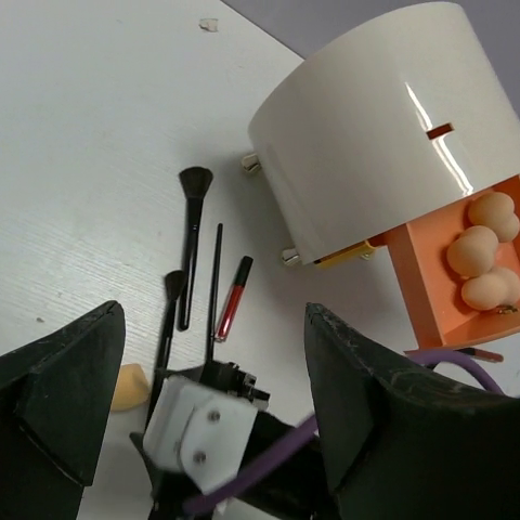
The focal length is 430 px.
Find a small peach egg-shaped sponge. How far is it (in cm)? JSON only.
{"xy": [485, 291], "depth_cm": 38.2}
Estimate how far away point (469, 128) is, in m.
0.340
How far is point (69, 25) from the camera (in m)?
0.489
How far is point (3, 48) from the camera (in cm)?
45.1
